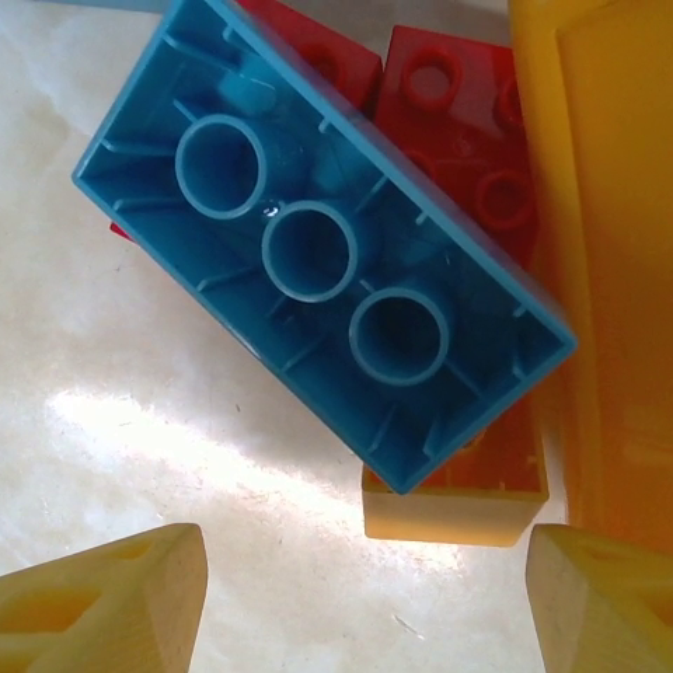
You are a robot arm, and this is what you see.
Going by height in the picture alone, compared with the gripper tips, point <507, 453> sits higher.
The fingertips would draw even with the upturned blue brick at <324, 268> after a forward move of 9 mm.
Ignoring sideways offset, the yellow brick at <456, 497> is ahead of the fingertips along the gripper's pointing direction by 6 mm.
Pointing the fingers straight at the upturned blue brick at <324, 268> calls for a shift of 6 mm to the left and 47 mm up.
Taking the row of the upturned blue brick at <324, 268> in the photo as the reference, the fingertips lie below it.
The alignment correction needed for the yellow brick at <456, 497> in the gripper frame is 15 mm to the right and 6 mm up.
